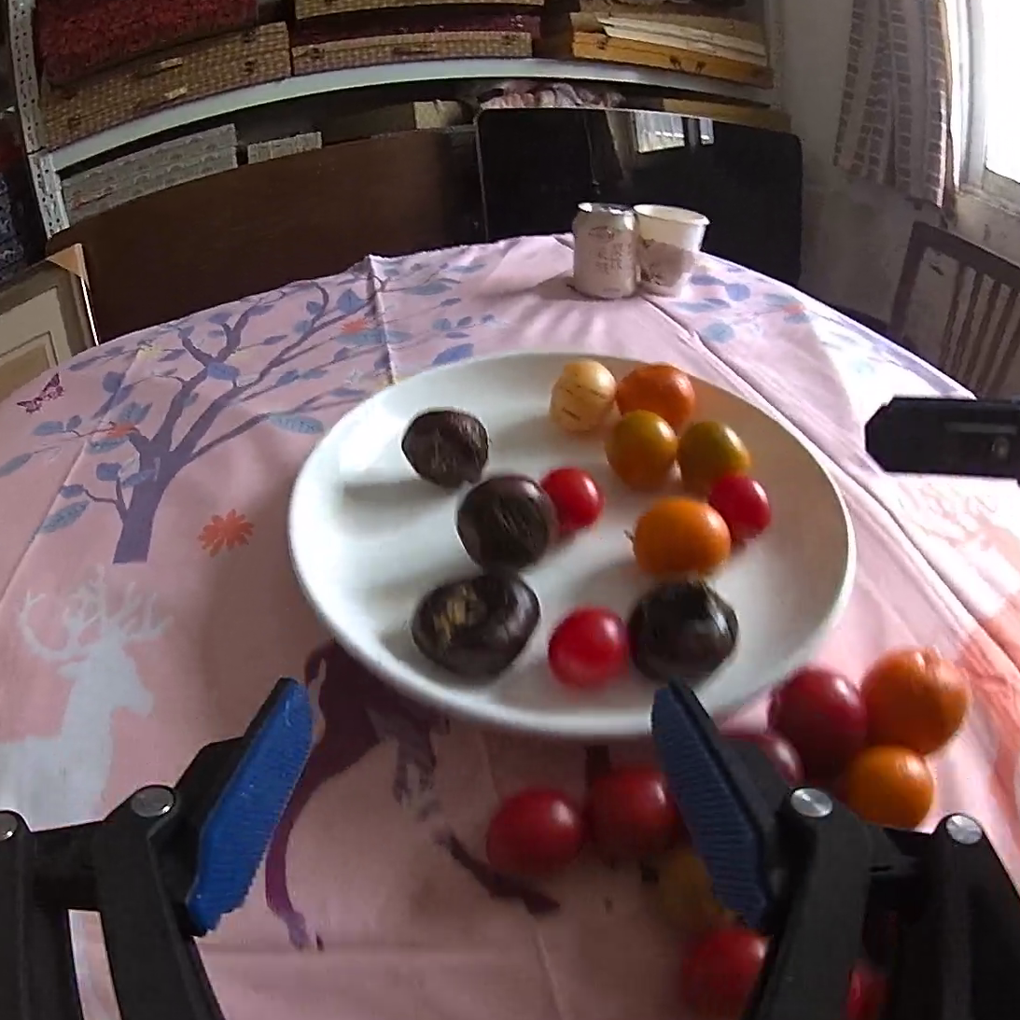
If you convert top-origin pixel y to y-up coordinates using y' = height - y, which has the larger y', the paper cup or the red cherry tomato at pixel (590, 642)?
The paper cup
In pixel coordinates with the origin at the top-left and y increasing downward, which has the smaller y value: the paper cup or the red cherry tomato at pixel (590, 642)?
The paper cup
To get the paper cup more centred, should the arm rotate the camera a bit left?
No
